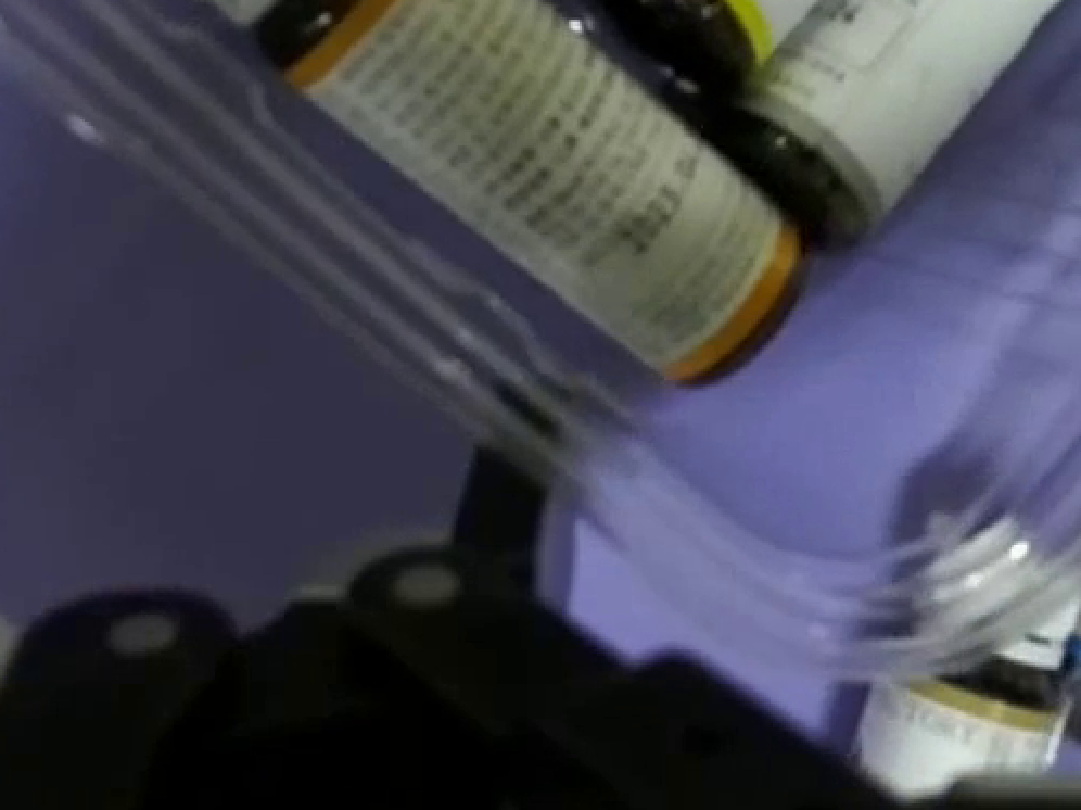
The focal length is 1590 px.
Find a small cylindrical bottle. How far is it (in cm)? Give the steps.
Pixel: (398, 24)
Edges: (414, 181), (552, 8)
Size in the image = sqrt((552 - 414)^2 + (181 - 8)^2) = 221 px
Real size ≈ 2.3 cm
Depth = focal length * real size / size in the image = 1590 * 2.3 / 221 = 16.5 cm
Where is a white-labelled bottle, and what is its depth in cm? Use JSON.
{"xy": [908, 40], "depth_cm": 18.1}
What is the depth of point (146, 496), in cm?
17.5
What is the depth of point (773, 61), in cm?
17.8
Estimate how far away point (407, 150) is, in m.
0.17
